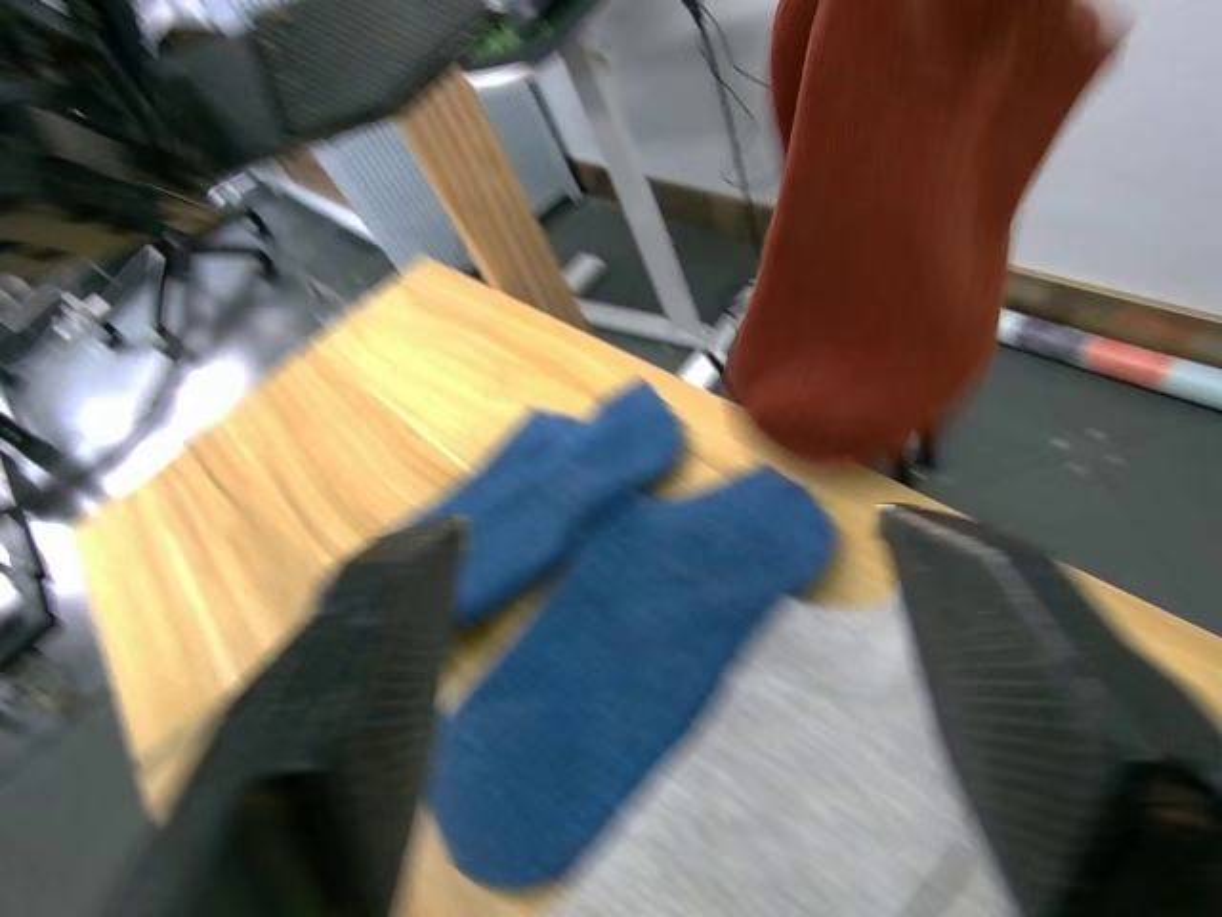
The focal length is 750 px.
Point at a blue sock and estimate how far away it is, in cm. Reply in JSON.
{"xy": [669, 587], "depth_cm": 27.4}
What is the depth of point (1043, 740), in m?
0.07
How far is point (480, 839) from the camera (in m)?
0.23
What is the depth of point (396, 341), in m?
0.47
